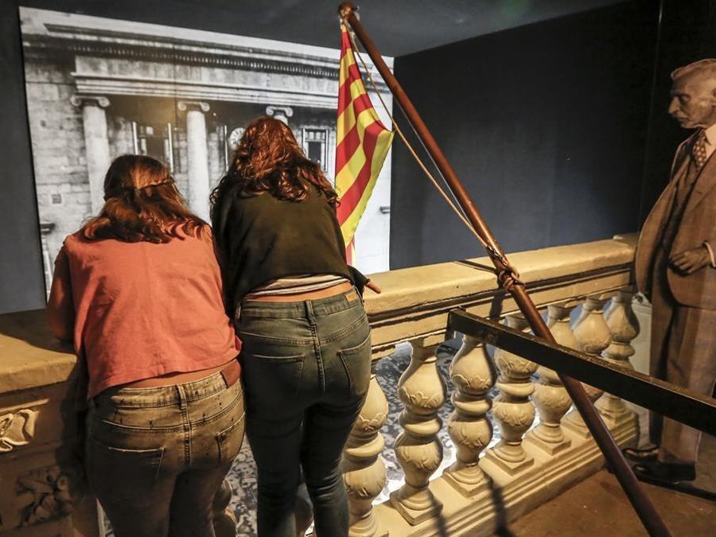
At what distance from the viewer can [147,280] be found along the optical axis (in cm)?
99

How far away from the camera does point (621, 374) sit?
119cm

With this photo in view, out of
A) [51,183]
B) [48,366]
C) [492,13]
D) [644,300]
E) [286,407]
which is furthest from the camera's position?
[492,13]

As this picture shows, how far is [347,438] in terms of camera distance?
1.36 meters

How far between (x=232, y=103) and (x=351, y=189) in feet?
7.90

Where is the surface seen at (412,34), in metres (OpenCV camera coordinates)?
(0.49, -2.16, 4.62)

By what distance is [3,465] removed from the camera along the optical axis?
0.98 metres

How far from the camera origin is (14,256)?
3.30 meters

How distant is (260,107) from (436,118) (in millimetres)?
1923

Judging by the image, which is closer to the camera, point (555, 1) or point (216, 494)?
point (216, 494)

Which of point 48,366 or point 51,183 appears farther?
point 51,183

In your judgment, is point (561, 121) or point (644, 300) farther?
point (561, 121)

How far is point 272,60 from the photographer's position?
14.9ft

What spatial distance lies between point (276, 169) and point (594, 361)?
91cm

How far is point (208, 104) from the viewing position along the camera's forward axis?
4.10m

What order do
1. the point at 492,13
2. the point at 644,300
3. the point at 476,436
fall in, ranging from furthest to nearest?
the point at 492,13
the point at 644,300
the point at 476,436

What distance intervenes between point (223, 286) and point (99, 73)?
3.14 m

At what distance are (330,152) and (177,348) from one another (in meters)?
4.42

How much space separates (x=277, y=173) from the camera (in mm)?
1235

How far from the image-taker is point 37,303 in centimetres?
352

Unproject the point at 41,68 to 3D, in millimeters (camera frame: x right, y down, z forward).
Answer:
(-2124, -1347, 3184)

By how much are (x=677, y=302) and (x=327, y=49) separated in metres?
4.05

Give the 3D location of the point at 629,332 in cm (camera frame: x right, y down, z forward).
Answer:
(120, 28, 229)
